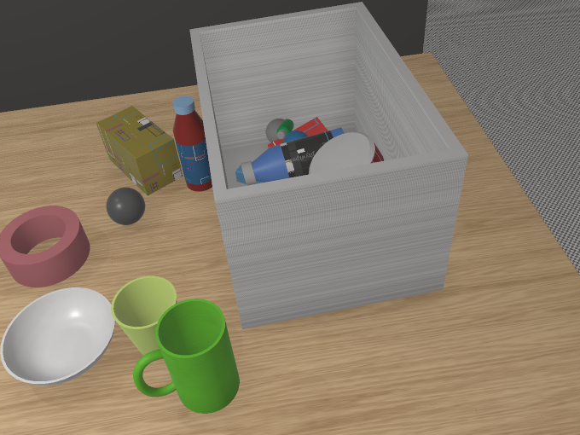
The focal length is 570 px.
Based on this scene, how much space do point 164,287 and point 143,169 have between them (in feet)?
0.84

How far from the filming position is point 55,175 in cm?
96.0

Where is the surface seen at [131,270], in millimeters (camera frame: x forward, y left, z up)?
(795, 221, -75)

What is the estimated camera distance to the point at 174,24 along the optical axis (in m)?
1.12

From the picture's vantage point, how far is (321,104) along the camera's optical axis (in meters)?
0.95

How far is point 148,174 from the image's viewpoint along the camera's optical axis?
884 millimetres

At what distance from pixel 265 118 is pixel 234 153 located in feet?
0.26

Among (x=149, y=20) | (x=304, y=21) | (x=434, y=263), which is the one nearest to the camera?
(x=434, y=263)

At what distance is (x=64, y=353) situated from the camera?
70.0cm

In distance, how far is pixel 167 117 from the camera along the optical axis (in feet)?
3.48

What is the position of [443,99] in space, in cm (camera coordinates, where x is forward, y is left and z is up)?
(103.9, -27.9, 21.4)

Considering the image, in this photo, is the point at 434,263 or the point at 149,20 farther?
the point at 149,20

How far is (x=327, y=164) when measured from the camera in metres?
0.67

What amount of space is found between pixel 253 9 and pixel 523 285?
0.73 m

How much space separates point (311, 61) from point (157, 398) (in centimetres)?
54.1

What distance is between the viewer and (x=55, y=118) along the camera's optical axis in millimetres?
1084

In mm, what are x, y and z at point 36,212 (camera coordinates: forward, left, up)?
(823, 370, 7)

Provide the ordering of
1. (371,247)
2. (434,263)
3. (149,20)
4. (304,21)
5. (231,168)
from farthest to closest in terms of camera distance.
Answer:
(149,20) → (231,168) → (304,21) → (434,263) → (371,247)

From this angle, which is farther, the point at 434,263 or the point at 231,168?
the point at 231,168

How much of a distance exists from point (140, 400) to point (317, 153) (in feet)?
1.16

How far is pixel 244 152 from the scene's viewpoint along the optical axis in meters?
0.96

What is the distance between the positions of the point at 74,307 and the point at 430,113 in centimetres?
50.3
